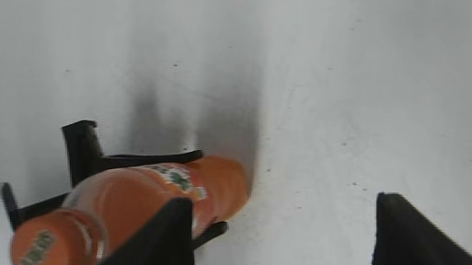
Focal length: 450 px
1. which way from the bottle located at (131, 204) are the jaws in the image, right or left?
right
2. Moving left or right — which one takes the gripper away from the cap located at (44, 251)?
right
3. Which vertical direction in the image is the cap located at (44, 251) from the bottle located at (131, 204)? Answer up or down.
down
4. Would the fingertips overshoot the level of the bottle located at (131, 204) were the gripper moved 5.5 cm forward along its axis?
no
